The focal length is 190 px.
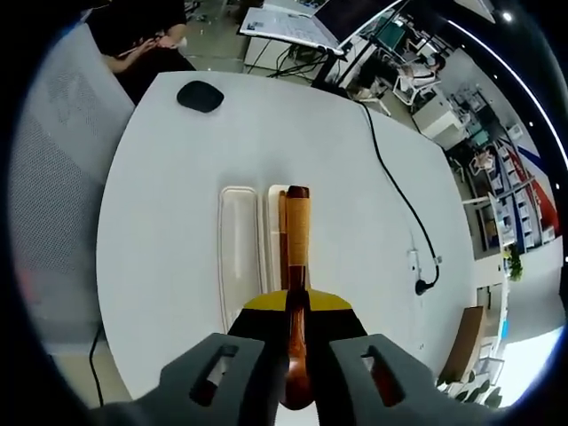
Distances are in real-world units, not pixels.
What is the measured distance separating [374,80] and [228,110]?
214.6cm

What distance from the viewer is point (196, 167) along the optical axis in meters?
0.253

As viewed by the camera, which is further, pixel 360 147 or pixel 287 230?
pixel 360 147

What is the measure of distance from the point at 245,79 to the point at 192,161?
0.257 m

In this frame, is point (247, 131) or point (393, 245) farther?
point (393, 245)

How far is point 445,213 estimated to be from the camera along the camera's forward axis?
50.7 cm

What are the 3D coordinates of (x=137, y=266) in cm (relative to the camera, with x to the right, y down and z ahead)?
(-20.7, 7.8, 17.4)

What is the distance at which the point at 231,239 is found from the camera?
0.238m

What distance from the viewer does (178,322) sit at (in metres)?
0.173

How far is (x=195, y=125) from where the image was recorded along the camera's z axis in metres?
0.274

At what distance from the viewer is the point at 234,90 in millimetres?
335

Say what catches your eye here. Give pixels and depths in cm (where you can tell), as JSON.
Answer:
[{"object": "black cable", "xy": [399, 191]}, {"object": "mesh chair", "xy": [53, 177]}, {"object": "black mouse", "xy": [200, 96], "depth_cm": 26.8}, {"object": "cutlery case", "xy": [238, 257], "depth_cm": 23.3}, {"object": "wooden-handled utensil", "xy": [297, 226], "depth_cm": 12.4}, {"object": "plug", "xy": [424, 286], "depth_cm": 31.9}]

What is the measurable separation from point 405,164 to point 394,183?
0.138 m

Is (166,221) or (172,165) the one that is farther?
(172,165)

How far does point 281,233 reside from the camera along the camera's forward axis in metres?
0.259

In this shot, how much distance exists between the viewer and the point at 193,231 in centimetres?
22.4

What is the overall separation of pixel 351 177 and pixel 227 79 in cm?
35.5

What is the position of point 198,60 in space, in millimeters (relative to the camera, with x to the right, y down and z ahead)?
(-1052, -1612, 1389)
